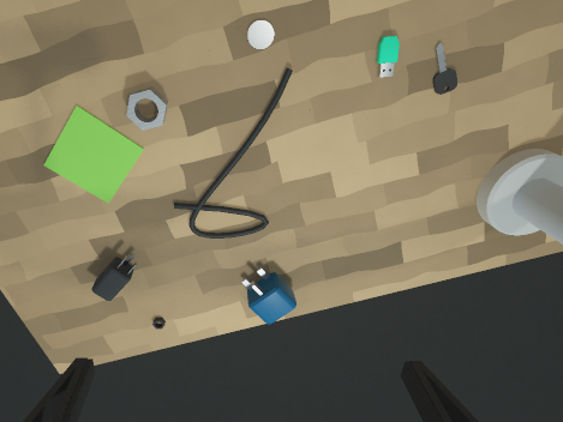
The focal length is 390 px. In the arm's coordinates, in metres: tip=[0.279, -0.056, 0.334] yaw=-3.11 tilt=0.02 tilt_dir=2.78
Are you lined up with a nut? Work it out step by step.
Nut: at (142, 119)
Where the gripper would land: (228, 147)
Offset right in the image ≈ -0.079 m
Offset up in the image ≈ 0.029 m
Image right, in the arm's axes = (cos(yaw), sin(yaw)) = (cos(-3.11), sin(-3.11)) = (-1.000, -0.032)
Image up, in the arm's axes = (-sin(yaw), cos(yaw)) = (0.032, -1.000)
Move = offset right × image right + offset up × image up = -0.079 × (-1.000, -0.032) + 0.029 × (0.032, -1.000) = (0.080, -0.026) m
Target = tip + move = (0.279, -0.056) + (0.080, -0.026) = (0.359, -0.082) m
Length of the move = √(0.080² + (-0.026)²) = 0.084 m
Lined up (within 0.02 m)? 0.084 ≥ 0.02, so no
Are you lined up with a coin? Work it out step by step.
Coin: at (261, 34)
Where the gripper would land: (228, 147)
Offset right in the image ≈ 0.025 m
Offset up in the image ≈ 0.100 m
Image right, in the arm's axes = (cos(yaw), sin(yaw)) = (cos(-3.11), sin(-3.11)) = (-1.000, -0.032)
Image up, in the arm's axes = (-sin(yaw), cos(yaw)) = (0.032, -1.000)
Move = offset right × image right + offset up × image up = 0.025 × (-1.000, -0.032) + 0.100 × (0.032, -1.000) = (-0.022, -0.101) m
Target = tip + move = (0.279, -0.056) + (-0.022, -0.101) = (0.257, -0.157) m
Length of the move = √((-0.022)² + (-0.101)²) = 0.103 m
Lined up (within 0.02 m)? 0.103 ≥ 0.02, so no
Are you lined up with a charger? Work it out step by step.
Charger: at (269, 296)
Where the gripper would land: (228, 147)
Offset right in the image ≈ 0.047 m
Offset up in the image ≈ -0.155 m
Image right, in the arm's axes = (cos(yaw), sin(yaw)) = (cos(-3.11), sin(-3.11)) = (-1.000, -0.032)
Image up, in the arm's axes = (-sin(yaw), cos(yaw)) = (0.032, -1.000)
Move = offset right × image right + offset up × image up = 0.047 × (-1.000, -0.032) + (-0.155) × (0.032, -1.000) = (-0.052, 0.153) m
Target = tip + move = (0.279, -0.056) + (-0.052, 0.153) = (0.227, 0.097) m
Length of the move = √((-0.052)² + 0.153²) = 0.162 m
Lined up (within 0.02 m)? 0.162 ≥ 0.02, so no
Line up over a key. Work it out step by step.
Key: at (443, 73)
Where the gripper would land: (228, 147)
Offset right in the image ≈ 0.191 m
Offset up in the image ≈ 0.072 m
Image right, in the arm's axes = (cos(yaw), sin(yaw)) = (cos(-3.11), sin(-3.11)) = (-1.000, -0.032)
Image up, in the arm's axes = (-sin(yaw), cos(yaw)) = (0.032, -1.000)
Move = offset right × image right + offset up × image up = 0.191 × (-1.000, -0.032) + 0.072 × (0.032, -1.000) = (-0.189, -0.078) m
Target = tip + move = (0.279, -0.056) + (-0.189, -0.078) = (0.090, -0.134) m
Length of the move = √((-0.189)² + (-0.078)²) = 0.204 m
Lined up before moving (within 0.02 m)? 0.204 ≥ 0.02, so no
